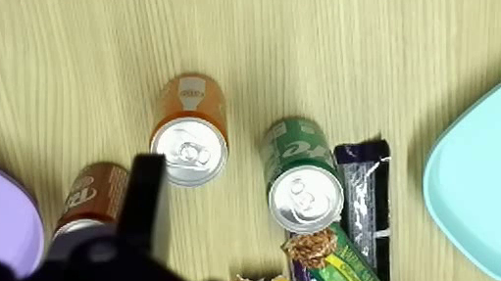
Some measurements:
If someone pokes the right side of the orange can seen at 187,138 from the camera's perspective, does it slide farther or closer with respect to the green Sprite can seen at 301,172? farther
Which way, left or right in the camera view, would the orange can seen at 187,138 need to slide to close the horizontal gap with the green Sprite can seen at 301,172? right
